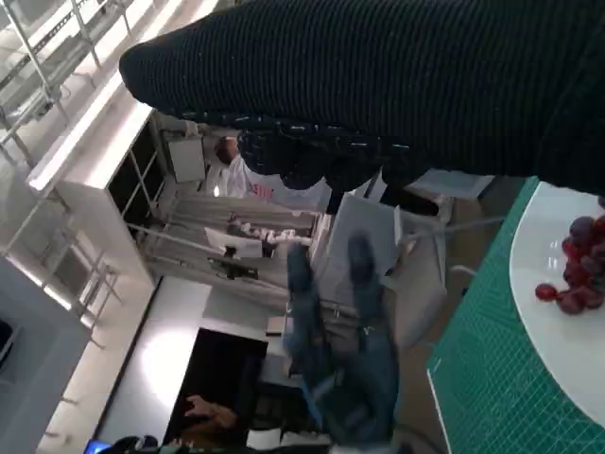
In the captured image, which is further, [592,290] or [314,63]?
[592,290]

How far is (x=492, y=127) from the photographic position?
0.198 feet

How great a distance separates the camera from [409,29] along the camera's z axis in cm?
6.1

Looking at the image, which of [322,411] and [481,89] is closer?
[481,89]

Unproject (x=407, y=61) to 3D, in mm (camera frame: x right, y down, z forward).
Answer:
(17, -27, 62)

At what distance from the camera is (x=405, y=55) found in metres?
0.062

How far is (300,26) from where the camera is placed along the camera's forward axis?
0.067 m

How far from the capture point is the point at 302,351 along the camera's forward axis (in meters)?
0.254

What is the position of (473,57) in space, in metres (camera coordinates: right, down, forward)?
(0.026, -0.026, 0.058)

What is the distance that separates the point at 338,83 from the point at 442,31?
0.018 metres

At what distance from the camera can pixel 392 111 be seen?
65mm

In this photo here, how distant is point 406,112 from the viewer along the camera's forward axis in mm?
64

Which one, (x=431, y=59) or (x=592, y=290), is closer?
(x=431, y=59)

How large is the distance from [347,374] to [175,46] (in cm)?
23.6

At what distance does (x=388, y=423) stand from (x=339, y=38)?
0.866 ft

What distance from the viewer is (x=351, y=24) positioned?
0.214 feet

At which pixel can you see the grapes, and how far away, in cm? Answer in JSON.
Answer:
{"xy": [573, 270], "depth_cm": 27.8}

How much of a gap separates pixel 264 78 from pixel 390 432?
265 millimetres
